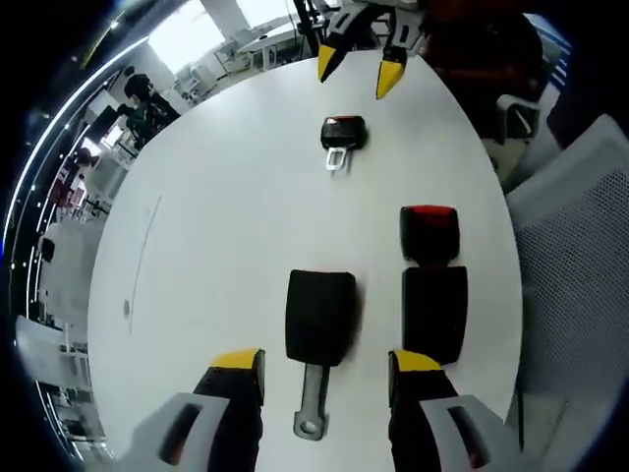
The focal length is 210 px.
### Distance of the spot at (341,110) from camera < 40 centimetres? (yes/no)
Yes

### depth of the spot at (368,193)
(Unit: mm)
212 millimetres

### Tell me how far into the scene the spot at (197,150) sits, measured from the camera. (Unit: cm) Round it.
35 centimetres

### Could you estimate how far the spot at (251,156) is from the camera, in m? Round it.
0.28 metres

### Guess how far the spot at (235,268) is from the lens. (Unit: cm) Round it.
22 centimetres

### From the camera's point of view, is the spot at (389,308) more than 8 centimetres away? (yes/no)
Yes

